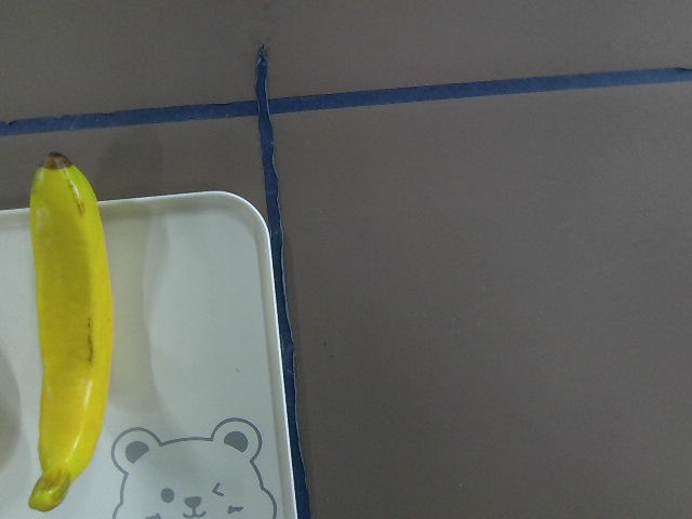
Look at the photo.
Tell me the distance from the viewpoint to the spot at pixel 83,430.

Approx. 30.1 centimeters

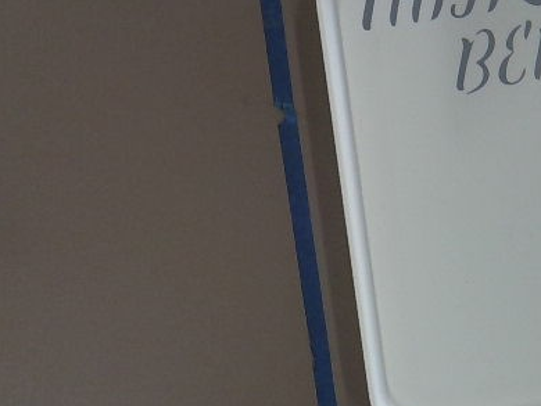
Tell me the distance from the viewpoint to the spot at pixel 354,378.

Approx. 33.7 centimeters

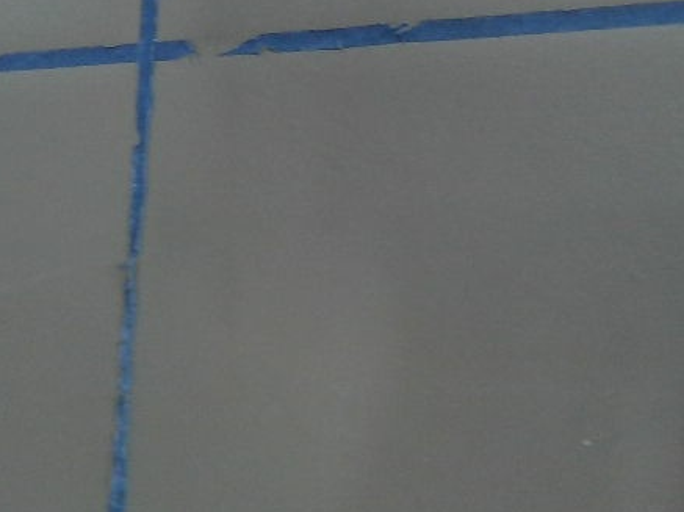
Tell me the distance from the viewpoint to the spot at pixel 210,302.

Approx. 34.7 centimeters

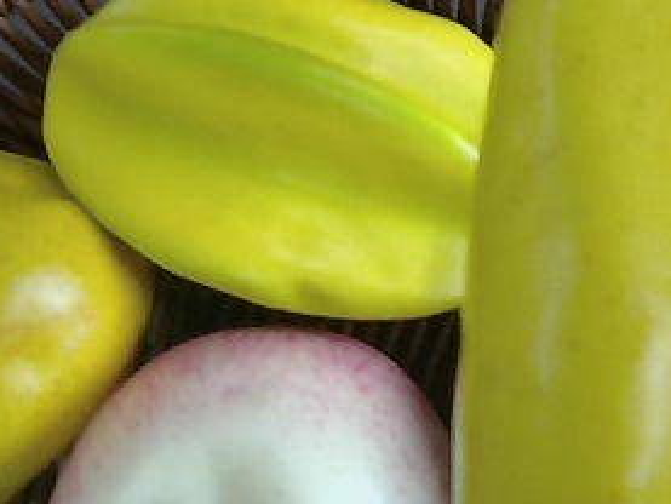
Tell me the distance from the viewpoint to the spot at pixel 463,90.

Approx. 21.8 centimeters

